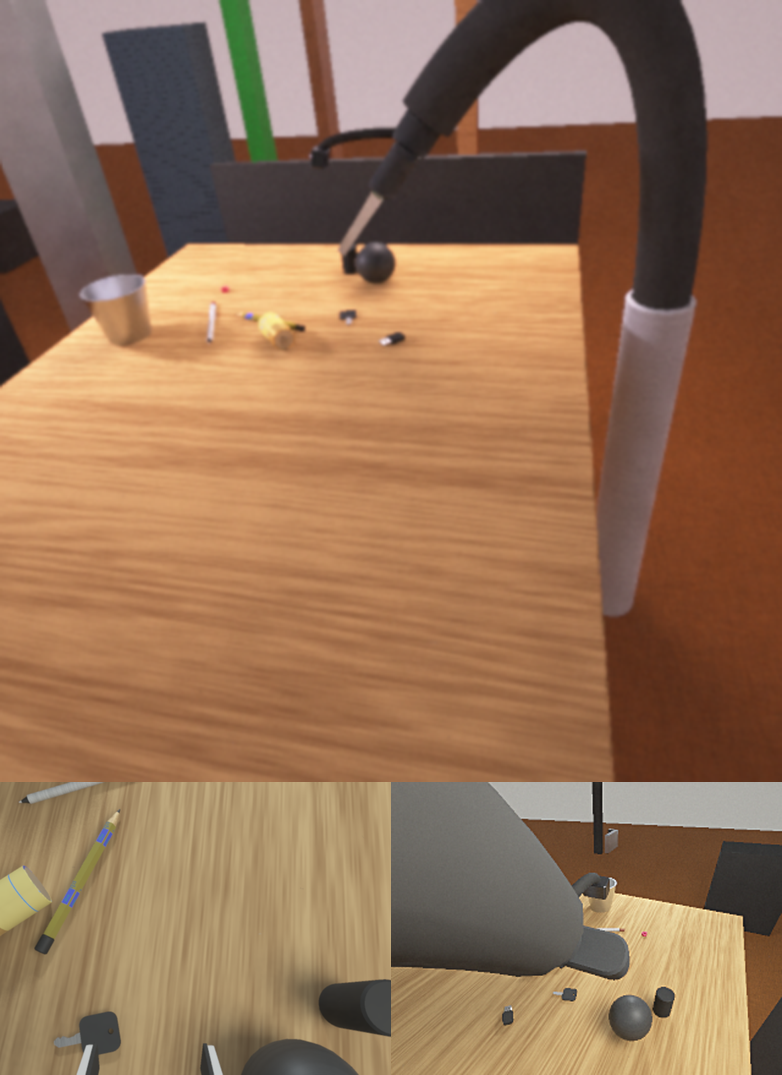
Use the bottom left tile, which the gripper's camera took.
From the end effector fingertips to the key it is 0.098 metres.
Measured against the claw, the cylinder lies right.
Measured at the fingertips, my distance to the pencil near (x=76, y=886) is 0.148 metres.
